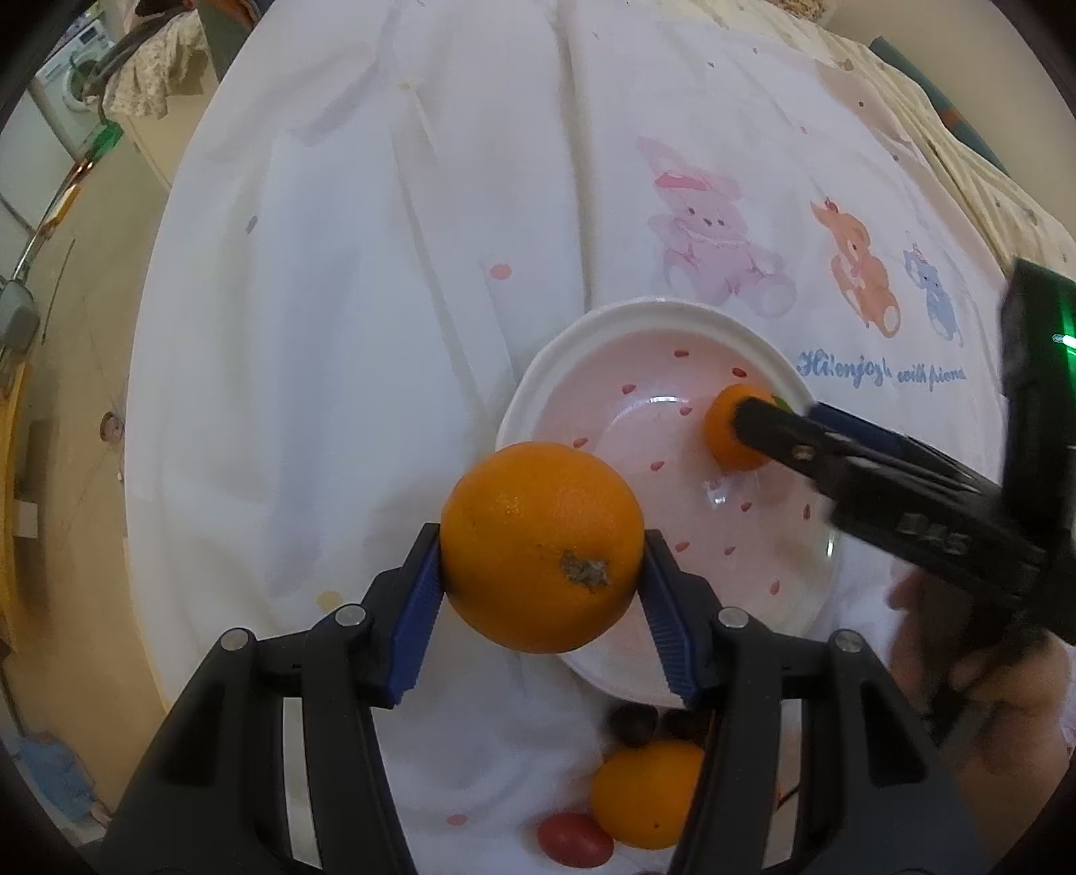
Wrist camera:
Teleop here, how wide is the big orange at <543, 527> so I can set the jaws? Something like 52 millimeters.
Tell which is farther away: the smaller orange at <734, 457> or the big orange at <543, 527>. My answer is the smaller orange.
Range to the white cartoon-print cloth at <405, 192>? Its depth is about 199 millimeters.
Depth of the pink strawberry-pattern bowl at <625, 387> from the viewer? Its depth is about 206 millimeters.
